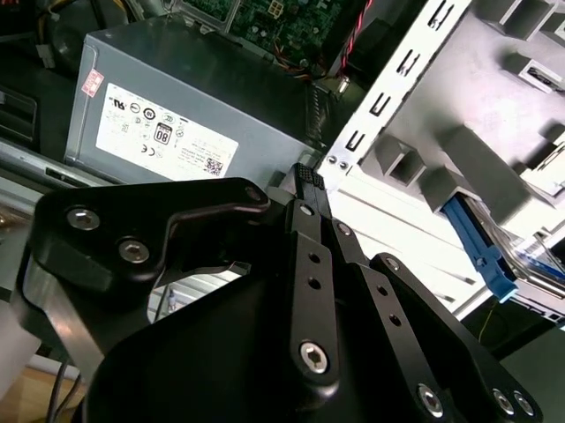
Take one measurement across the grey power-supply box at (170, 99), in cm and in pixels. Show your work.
Actual size ~ 15.1 cm
Endpoints: (75, 97), (306, 103)
Apparent size = sqrt((306 - 75)**2 + (103 - 97)**2) = 231 px
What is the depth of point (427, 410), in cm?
6.2
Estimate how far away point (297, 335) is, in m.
0.066
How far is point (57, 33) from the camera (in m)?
0.314
